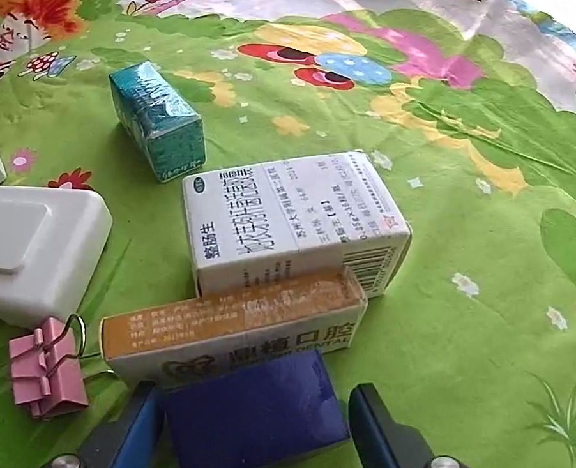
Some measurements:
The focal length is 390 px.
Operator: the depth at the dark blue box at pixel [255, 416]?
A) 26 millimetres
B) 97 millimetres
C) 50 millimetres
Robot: B
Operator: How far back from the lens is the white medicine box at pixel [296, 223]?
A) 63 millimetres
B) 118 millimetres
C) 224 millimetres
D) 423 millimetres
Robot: B
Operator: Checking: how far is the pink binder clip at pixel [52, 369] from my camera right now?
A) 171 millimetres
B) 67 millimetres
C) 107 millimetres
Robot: C
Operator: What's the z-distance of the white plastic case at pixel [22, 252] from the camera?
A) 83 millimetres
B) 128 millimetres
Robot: B
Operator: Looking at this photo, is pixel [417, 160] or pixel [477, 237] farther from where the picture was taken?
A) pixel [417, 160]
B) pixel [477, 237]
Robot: A
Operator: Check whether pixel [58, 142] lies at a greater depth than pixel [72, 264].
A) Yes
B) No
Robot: A
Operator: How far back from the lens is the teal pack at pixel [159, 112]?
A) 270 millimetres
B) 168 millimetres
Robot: B
